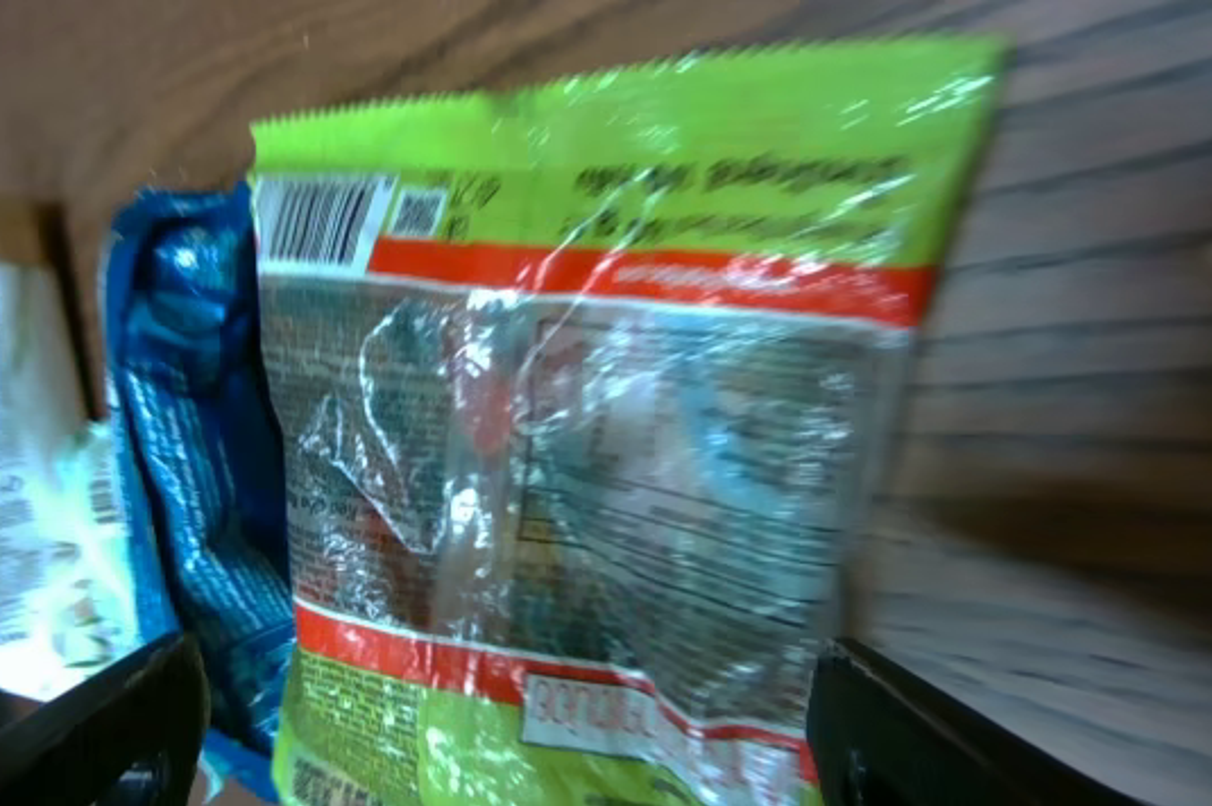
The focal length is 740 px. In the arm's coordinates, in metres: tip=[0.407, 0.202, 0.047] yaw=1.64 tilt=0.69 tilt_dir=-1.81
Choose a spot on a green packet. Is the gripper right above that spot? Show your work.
Green packet: at (596, 268)
Spot straight below the gripper: (647, 566)
Error right in the picture ≈ -0.015 m
Error up in the picture ≈ 0.049 m
Picture right, in the arm's axes = (cos(yaw), sin(yaw)) = (cos(1.64), sin(1.64)) = (-0.069, 0.998)
Picture up, in the arm's axes = (-sin(yaw), cos(yaw)) = (-0.998, -0.069)
Move = error right × picture right + error up × picture up = -0.015 × (-0.069, 0.998) + 0.049 × (-0.998, -0.069) = (-0.048, -0.018) m
Goal = tip + move = (0.407, 0.202) + (-0.048, -0.018) = (0.359, 0.184) m
Length of the move = √((-0.048)² + (-0.018)²) = 0.051 m
Lined up (within 0.02 m)? 0.051 ≥ 0.02, so no
